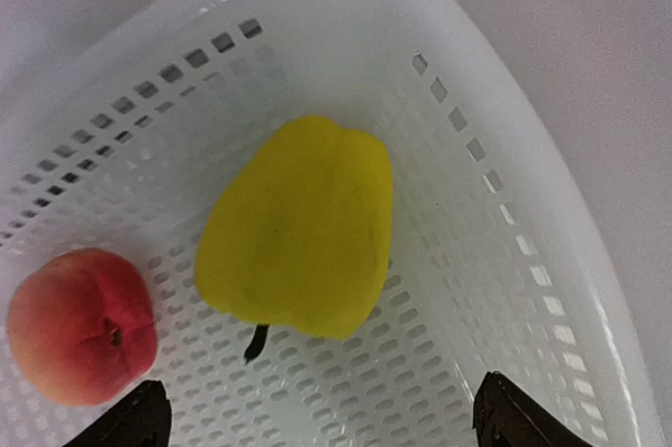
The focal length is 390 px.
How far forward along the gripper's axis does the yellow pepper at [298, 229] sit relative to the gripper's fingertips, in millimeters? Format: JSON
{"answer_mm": 57}
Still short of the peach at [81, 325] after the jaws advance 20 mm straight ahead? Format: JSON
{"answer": true}
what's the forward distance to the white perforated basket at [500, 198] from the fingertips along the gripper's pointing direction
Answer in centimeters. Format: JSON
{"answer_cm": 3.3}
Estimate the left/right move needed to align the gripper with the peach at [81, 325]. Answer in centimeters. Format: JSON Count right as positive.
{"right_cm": -10.0}
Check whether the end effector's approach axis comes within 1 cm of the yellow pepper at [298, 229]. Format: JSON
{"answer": false}
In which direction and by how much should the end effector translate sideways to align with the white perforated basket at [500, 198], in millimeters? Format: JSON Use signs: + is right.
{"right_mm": 52}
